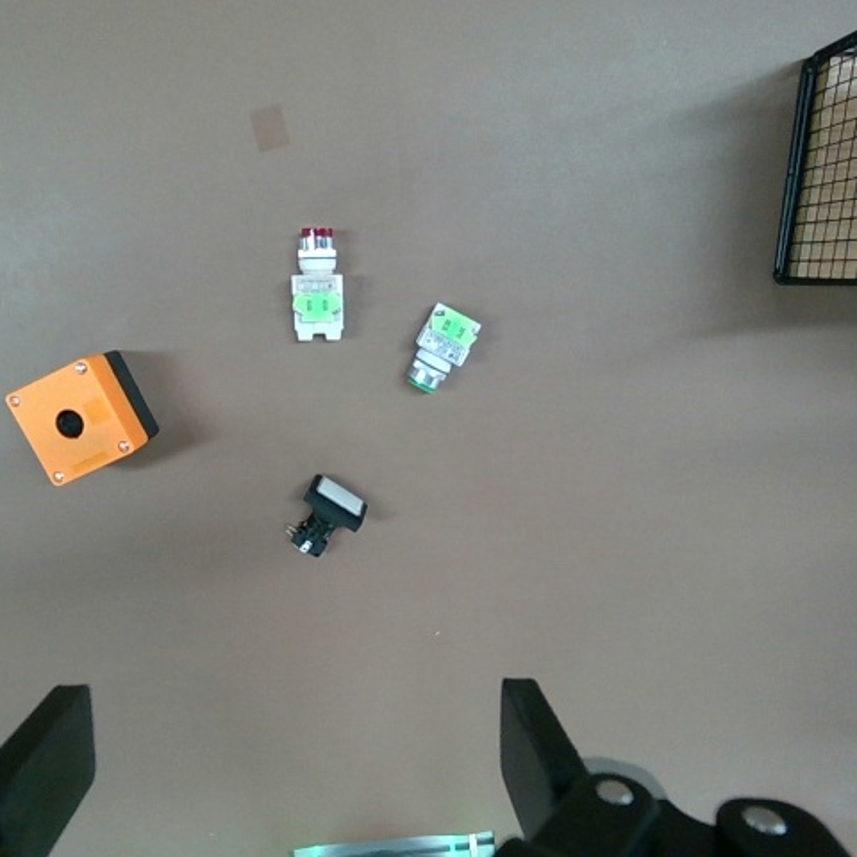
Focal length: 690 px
Could you tell me the side and height adjustment to line the gripper up with the orange box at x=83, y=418? Left: 18.2 cm; up: 4.5 cm.
Estimate the distance from the camera to the orange box. Approximately 50.6 cm.
